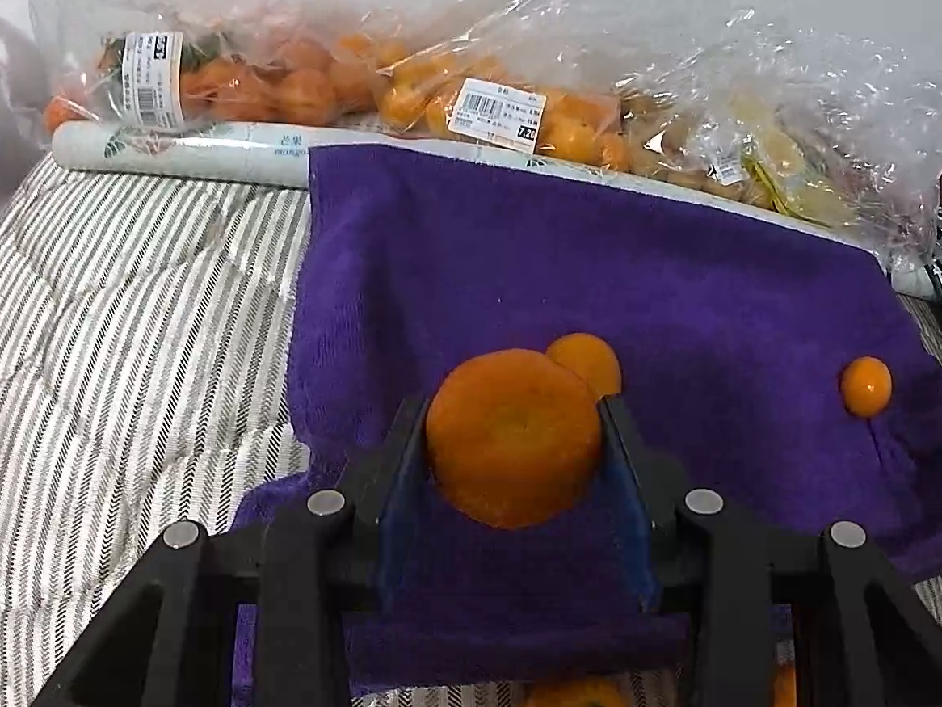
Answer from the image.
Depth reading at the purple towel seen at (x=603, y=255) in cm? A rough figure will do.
25 centimeters
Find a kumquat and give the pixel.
(x=867, y=386)
